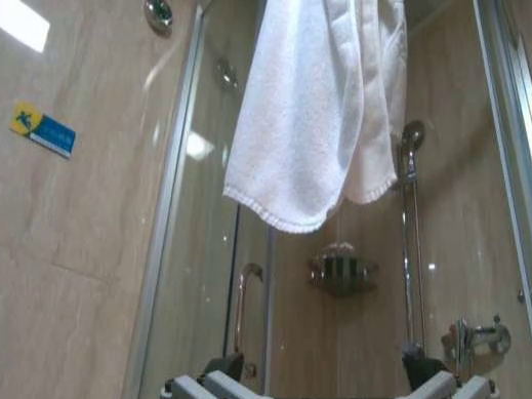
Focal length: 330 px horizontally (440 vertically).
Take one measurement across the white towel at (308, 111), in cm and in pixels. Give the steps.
Physical size ≈ 31.4 cm
Edge pixels: (243, 103), (401, 123)
Size in pixels = √((401 - 243)² + (123 - 103)²) = 159 px
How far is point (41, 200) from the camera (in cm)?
76.7
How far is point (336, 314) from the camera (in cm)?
153.4
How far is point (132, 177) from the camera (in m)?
0.941
